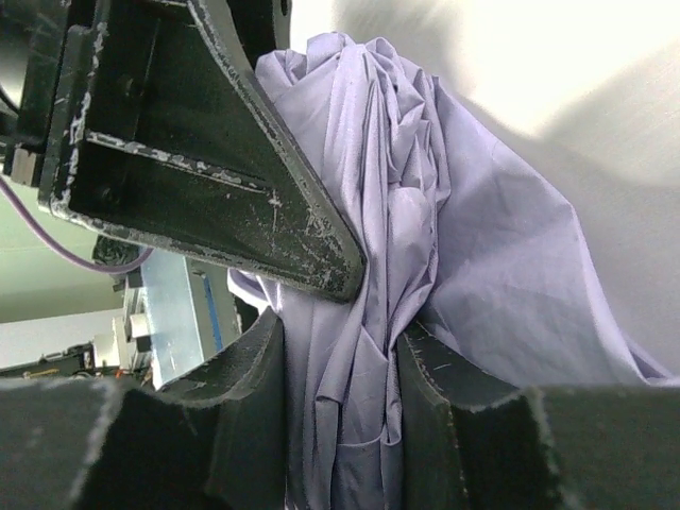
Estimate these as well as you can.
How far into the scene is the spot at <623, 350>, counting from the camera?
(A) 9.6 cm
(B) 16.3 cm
A
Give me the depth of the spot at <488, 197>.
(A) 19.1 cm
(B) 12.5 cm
B
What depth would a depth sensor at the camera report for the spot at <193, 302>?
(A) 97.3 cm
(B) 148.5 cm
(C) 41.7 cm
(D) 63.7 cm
C
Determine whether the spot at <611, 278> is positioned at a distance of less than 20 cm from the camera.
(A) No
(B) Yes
B
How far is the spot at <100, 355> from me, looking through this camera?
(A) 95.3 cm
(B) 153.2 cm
A
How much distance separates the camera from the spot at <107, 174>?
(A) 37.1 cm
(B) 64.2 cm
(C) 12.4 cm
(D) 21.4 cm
C
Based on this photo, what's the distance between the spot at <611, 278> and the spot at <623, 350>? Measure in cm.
1.8 cm
